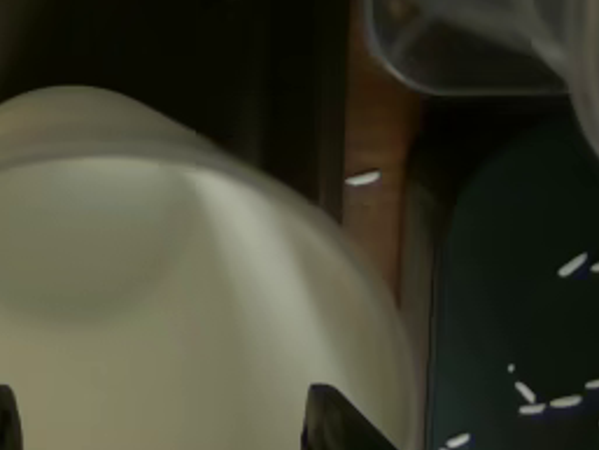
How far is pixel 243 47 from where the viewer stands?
0.516 ft

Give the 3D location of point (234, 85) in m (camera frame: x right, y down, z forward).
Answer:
(-0.014, -0.030, 0.160)

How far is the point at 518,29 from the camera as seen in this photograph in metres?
0.160

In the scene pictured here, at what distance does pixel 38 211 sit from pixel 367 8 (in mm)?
81

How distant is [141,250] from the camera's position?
6.46 inches

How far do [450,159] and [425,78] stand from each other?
21 millimetres

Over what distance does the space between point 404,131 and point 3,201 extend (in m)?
0.088

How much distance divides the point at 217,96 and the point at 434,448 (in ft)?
0.339

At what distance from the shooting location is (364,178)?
17.1cm

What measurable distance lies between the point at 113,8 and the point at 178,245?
52 millimetres

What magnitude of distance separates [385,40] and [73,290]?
0.085 m

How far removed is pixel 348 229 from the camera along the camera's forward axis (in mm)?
174

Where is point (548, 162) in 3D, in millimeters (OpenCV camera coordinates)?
(53, -14, 178)

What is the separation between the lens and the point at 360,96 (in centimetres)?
16.5

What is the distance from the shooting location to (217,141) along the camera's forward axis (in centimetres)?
16.3

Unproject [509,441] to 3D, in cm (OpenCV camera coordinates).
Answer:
(4.9, 5.3, 20.2)

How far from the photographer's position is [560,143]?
17.7 cm

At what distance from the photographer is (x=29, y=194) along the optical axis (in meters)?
0.156
